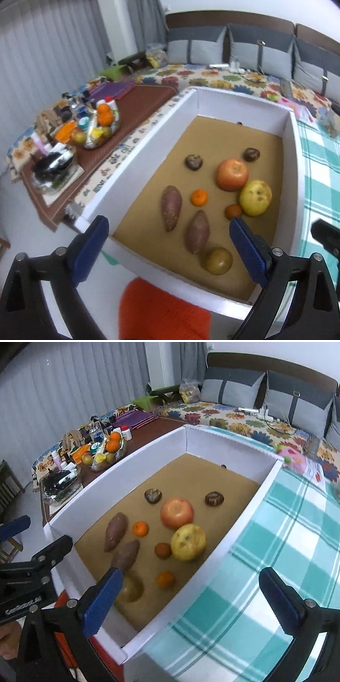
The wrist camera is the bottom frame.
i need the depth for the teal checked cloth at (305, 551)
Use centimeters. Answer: 28.5 cm
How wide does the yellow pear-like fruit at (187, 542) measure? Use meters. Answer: 0.062 m
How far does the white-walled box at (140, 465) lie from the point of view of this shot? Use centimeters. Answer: 39.0 cm
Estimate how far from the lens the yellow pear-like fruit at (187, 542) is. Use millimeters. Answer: 262 mm
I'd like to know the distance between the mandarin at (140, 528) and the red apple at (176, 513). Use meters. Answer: 0.083 m
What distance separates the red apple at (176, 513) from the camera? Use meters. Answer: 0.300 m
